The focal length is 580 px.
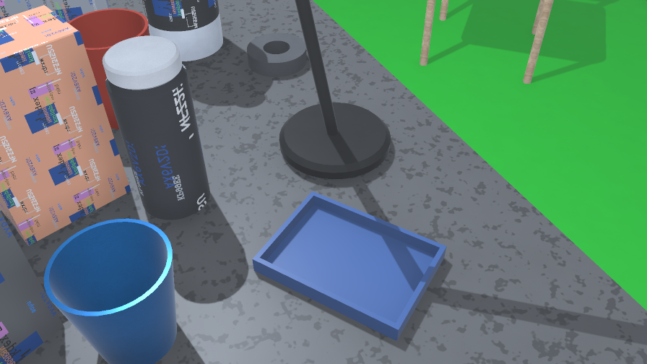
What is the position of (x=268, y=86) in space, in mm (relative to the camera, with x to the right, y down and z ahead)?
(-63, -110, 660)

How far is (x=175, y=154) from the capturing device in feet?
1.489

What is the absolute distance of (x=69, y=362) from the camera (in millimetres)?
405

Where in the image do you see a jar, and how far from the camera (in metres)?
(157,125), 0.430 metres

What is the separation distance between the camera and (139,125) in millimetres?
428

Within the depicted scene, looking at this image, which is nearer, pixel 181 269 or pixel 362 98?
pixel 181 269

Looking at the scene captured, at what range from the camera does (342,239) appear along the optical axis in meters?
0.484

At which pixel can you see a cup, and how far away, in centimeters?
(114, 281), 41.5 centimeters

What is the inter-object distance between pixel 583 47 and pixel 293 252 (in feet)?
7.069

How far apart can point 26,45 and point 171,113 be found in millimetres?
109

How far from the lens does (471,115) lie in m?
1.938

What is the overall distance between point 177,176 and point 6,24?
16.8 cm

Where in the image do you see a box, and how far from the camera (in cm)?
(52, 128), 44.5 cm

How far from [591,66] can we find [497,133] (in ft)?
1.952

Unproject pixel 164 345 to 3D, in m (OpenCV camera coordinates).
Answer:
(-0.110, 0.114, 0.400)

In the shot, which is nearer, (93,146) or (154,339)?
(154,339)

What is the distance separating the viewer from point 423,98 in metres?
2.011

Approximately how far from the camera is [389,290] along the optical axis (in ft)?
1.459

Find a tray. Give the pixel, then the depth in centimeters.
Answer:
(352, 263), 46.5 centimeters

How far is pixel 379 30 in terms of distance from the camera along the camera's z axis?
237.2cm

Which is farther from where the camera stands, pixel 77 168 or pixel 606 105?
pixel 606 105
